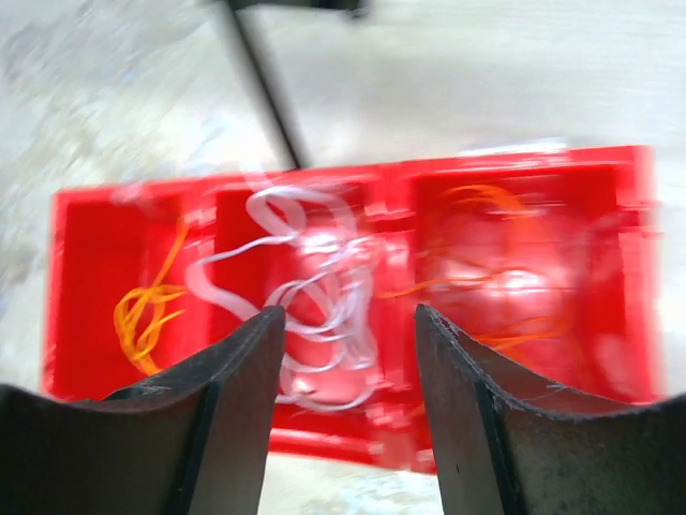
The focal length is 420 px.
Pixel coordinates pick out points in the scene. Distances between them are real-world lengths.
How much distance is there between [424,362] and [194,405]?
0.259 feet

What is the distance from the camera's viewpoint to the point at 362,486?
0.30 meters

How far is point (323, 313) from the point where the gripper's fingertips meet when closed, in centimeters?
16.2

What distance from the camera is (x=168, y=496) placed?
0.06m

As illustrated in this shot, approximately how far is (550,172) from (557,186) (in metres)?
0.02

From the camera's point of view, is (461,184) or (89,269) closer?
(461,184)

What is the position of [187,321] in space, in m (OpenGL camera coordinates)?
(-0.100, -0.035, -0.256)

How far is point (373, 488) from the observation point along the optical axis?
0.29m

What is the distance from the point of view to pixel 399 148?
0.31m

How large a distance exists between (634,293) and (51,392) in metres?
0.35

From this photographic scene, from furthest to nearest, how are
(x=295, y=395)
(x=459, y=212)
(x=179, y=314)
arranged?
(x=179, y=314)
(x=295, y=395)
(x=459, y=212)

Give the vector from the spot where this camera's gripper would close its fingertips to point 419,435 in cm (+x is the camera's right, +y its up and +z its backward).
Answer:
(3.8, -7.4, -7.6)

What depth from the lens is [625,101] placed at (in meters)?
0.27

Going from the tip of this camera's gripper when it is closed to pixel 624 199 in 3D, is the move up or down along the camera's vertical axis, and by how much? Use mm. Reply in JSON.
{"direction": "up", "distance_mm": 48}

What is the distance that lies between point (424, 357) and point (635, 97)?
249 millimetres

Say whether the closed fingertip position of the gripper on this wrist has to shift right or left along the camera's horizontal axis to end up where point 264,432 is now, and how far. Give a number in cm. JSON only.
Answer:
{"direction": "left", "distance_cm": 2.2}

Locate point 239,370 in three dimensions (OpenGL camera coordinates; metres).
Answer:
(-0.024, -0.023, -0.090)

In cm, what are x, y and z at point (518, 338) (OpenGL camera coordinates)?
(10.8, -4.8, -27.3)

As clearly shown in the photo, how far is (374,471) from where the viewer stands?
295 millimetres

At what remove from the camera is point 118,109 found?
38.6 centimetres

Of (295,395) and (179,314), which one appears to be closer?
(295,395)

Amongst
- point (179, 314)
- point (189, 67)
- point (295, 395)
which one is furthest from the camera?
point (189, 67)

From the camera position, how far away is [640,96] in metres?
0.26

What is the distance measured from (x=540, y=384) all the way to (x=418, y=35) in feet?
0.98

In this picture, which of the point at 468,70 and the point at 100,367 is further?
the point at 100,367

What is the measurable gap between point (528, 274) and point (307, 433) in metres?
0.17

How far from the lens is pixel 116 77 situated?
15.36 inches
